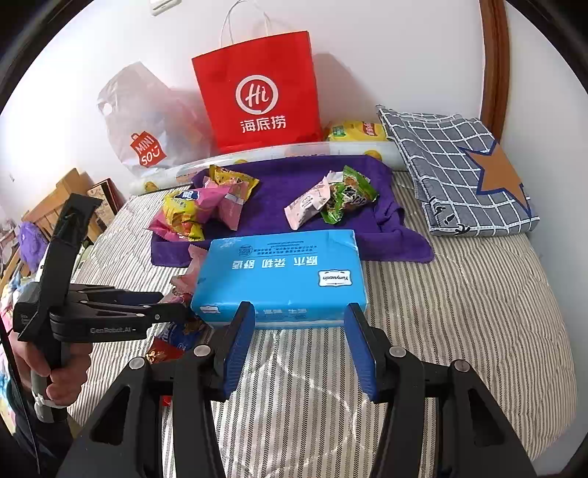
Viewed upside down, would the small pink packet located at 307,206 look lower in the photo than the blue tissue pack?
yes
If told to leave out the wider object, which of the blue tissue pack or the small pink packet located at 307,206 would you keep?
the small pink packet
Dragging both straight at the camera, does the small pink packet located at 307,206 reach it after the blue tissue pack?
yes
Imagine walking toward the camera from a point far beyond both objects along its line of sight. Which would you reach first, the small pink packet located at 307,206 or the blue tissue pack?
the small pink packet
A caption banner slides in from one edge of the photo. From which edge, bottom or top, must it come to cover the small pink packet located at 307,206 before the blue tissue pack?
top
In the sentence 'the blue tissue pack is ___ than the small pink packet located at 307,206', which word makes the sentence true, smaller or bigger?
bigger
